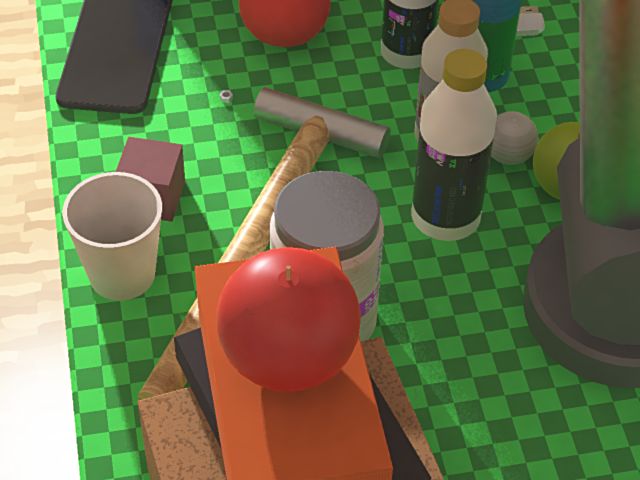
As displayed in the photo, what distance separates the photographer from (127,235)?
1092 millimetres

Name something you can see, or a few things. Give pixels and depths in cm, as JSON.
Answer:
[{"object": "bottle", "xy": [454, 150], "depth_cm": 103.7}, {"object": "hammer", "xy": [293, 164], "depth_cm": 113.0}]

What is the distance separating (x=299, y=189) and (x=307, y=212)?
0.069ft

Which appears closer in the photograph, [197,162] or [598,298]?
[598,298]

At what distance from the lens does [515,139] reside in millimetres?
1135

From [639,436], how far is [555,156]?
22.8cm

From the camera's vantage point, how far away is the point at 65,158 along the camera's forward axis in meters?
1.164

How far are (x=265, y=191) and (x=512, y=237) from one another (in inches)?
7.66

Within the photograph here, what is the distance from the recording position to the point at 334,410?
2.697 feet

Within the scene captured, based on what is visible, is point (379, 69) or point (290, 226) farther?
point (379, 69)

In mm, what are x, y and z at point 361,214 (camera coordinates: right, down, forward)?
(28, -17, 966)

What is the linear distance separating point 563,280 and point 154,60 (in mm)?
406

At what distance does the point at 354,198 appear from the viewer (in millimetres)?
975

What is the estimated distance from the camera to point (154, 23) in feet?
4.114

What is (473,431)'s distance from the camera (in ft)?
3.310

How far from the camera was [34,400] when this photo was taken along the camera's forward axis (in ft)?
6.866

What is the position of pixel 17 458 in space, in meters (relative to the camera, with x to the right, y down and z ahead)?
(-0.426, 0.307, 2.032)

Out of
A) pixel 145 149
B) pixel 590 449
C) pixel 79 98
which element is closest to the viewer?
pixel 590 449
